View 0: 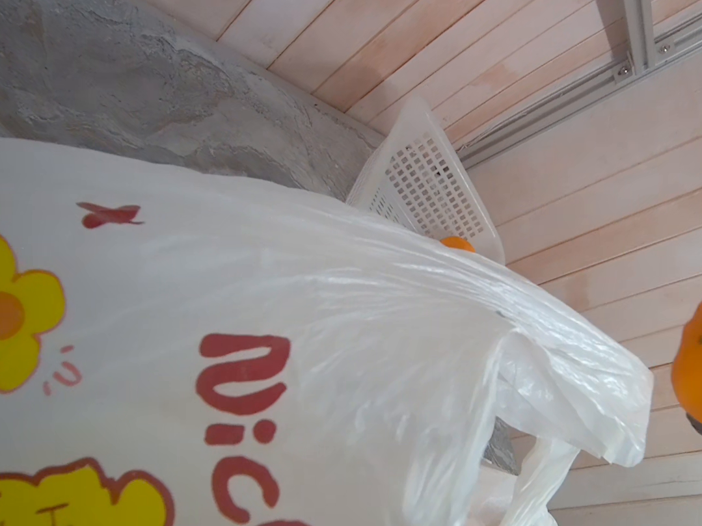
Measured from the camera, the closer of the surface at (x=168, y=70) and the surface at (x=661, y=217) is the surface at (x=168, y=70).
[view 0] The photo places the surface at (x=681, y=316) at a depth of 605 mm.
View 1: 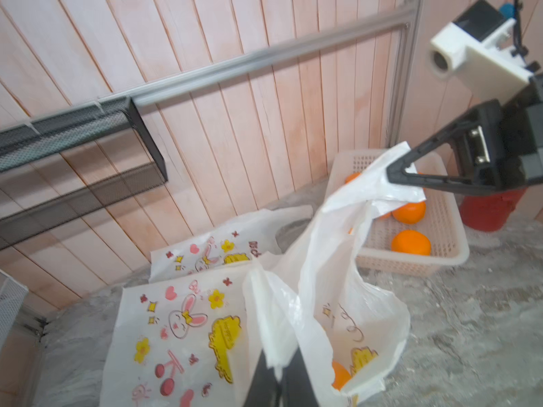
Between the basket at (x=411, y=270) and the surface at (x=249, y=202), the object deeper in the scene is the surface at (x=249, y=202).
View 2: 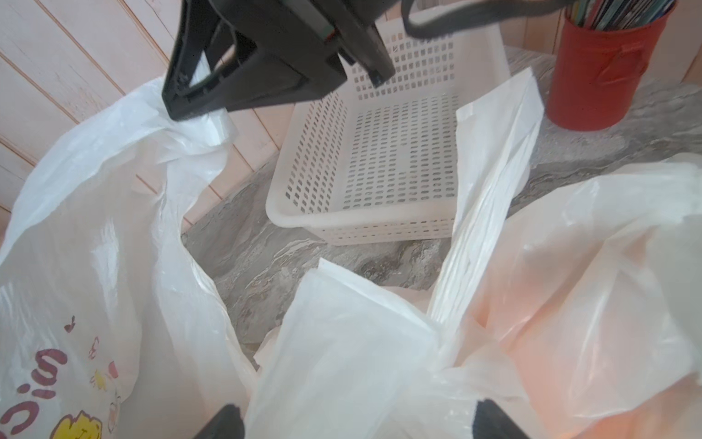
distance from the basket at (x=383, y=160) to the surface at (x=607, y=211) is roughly 299 mm
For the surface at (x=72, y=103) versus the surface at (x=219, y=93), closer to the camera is the surface at (x=219, y=93).
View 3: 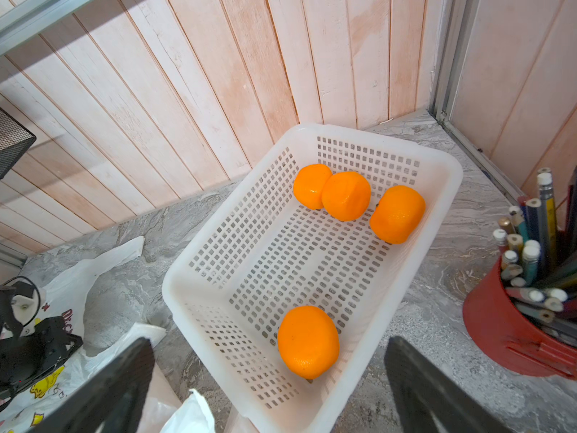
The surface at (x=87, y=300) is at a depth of 480 mm.
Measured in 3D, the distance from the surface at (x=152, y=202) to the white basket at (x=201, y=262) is 372 mm.
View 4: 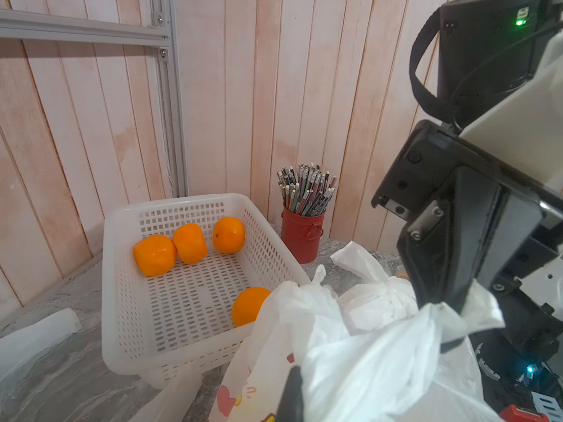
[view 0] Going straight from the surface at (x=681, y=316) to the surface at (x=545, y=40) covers 445 mm.
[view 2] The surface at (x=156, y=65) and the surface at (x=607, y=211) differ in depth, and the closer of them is the surface at (x=607, y=211).
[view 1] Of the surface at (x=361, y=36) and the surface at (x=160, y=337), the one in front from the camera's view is the surface at (x=160, y=337).
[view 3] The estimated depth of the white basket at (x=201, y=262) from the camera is 357 mm.
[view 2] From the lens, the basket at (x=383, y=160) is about 457 mm away.
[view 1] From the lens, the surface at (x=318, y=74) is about 623 mm away.
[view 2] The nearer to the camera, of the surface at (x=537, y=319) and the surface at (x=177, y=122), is the surface at (x=177, y=122).
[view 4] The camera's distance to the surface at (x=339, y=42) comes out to 589 mm.
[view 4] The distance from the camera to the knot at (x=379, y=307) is 304 mm.
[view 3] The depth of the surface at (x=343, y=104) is 498 mm.
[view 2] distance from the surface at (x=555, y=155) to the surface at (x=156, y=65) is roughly 548 mm
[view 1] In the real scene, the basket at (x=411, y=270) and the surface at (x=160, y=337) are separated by 507 mm, point to point.
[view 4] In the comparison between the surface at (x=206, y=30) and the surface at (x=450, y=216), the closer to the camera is the surface at (x=450, y=216).
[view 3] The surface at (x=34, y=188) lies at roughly 545 mm from the camera.
